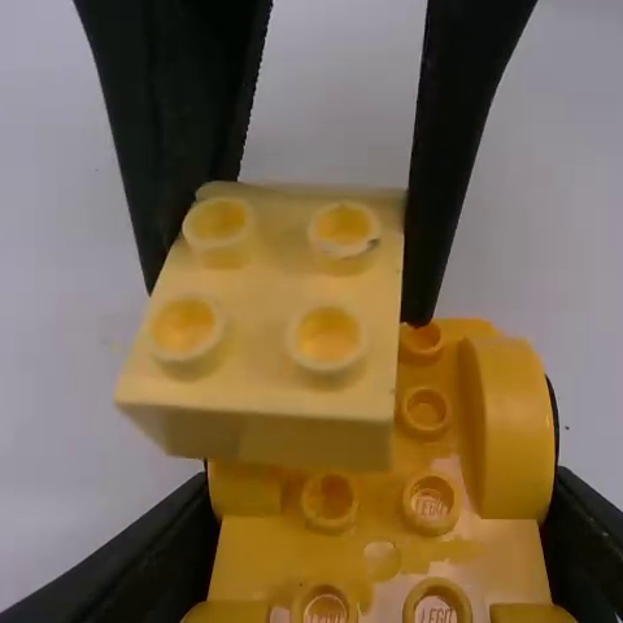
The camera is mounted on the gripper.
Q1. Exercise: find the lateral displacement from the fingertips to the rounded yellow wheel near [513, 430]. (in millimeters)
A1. Probably 21 millimeters to the right.

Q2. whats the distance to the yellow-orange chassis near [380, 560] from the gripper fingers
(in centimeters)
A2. Close to 2.1 centimeters.

